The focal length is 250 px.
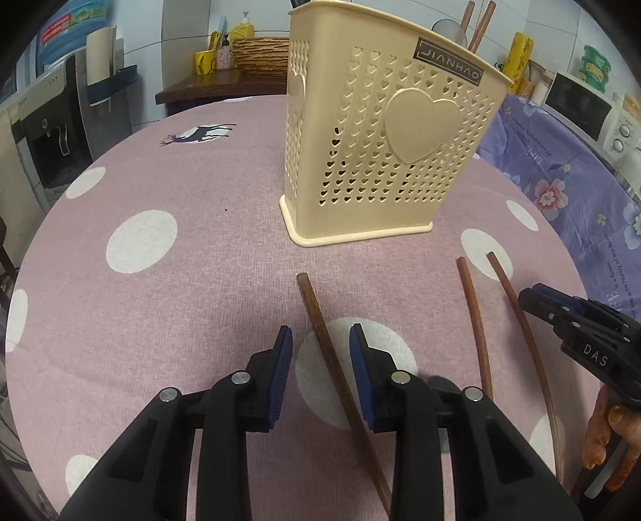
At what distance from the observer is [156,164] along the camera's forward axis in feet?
0.729

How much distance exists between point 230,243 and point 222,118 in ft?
0.922

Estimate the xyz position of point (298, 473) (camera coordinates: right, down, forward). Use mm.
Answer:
(-11, 100, 90)

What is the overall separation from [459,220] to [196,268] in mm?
253

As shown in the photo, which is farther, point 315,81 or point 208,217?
point 208,217

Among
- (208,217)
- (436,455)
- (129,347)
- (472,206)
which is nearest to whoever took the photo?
(436,455)

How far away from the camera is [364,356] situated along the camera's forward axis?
0.090 m

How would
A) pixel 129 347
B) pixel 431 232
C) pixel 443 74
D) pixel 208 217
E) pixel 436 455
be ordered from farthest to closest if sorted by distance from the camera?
pixel 431 232
pixel 208 217
pixel 129 347
pixel 443 74
pixel 436 455

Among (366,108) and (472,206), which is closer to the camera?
(366,108)

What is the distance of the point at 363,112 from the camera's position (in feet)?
0.334

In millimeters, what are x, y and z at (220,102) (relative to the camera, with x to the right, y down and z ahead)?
(-198, -325, 370)

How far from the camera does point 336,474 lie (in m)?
0.091

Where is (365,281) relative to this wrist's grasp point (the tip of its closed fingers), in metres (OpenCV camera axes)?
(0.030, -0.026, 0.034)

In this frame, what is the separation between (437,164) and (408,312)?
10.4 centimetres

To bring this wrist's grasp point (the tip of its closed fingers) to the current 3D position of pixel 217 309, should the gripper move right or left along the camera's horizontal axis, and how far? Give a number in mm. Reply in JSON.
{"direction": "left", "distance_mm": 62}

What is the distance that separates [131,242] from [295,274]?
0.139 metres

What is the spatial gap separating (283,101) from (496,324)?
1.604ft

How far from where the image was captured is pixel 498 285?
0.603ft

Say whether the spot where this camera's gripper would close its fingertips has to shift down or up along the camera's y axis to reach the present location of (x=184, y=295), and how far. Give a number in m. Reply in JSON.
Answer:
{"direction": "up", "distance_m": 0.018}

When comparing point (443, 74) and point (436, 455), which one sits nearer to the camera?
point (436, 455)

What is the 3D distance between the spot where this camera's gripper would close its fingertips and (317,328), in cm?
0.7

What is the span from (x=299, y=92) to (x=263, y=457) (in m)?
0.186

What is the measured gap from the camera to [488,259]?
202mm

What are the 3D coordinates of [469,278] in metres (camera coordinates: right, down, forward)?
(0.122, 0.008, 0.176)

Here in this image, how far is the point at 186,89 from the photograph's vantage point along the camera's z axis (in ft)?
1.592

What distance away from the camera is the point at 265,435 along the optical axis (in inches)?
3.92

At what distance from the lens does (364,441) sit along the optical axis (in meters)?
0.103
